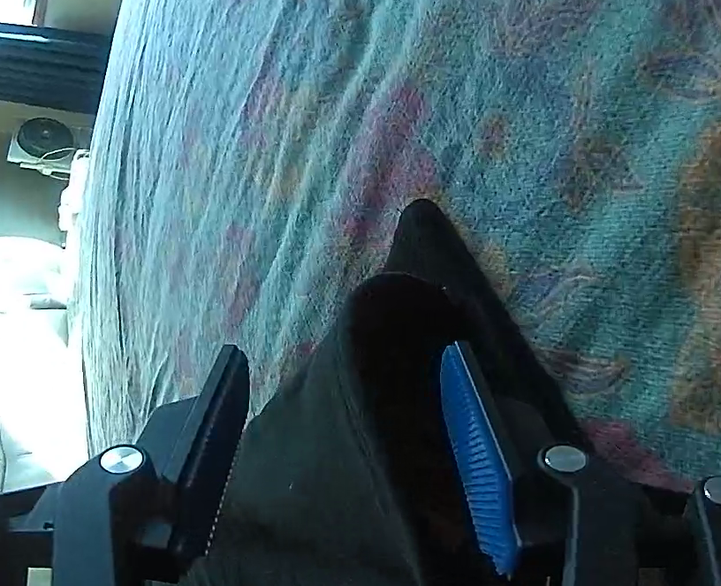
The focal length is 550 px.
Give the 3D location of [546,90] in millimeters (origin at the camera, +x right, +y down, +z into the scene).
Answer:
(53, -56, 140)

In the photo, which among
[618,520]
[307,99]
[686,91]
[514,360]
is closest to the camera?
[618,520]

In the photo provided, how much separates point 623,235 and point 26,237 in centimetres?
254.7

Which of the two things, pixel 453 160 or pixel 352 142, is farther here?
pixel 352 142

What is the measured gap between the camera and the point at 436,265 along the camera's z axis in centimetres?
16.8

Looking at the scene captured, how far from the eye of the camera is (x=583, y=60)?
128 millimetres

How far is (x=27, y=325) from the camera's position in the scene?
166.0 cm

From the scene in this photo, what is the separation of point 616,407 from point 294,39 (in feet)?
0.814

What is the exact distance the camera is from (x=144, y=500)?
0.077 m

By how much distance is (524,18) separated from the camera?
0.145 meters

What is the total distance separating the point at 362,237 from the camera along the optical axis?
218mm

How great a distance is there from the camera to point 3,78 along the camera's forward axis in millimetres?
2352

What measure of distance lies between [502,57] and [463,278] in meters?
0.070

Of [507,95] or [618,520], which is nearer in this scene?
[618,520]

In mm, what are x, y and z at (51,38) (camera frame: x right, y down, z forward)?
(-1664, -1313, 2339)

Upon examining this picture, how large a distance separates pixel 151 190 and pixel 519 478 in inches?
22.15

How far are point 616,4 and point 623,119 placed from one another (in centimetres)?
3.2

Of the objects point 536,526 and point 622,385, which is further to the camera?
point 622,385

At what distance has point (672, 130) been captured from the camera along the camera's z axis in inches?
4.18

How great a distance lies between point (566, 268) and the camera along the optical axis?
0.135 meters

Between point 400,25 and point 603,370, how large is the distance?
15.4cm

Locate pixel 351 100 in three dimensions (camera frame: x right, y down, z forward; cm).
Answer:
(-0.4, -8.4, 22.9)

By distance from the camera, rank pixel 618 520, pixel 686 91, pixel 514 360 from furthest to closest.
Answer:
1. pixel 514 360
2. pixel 686 91
3. pixel 618 520
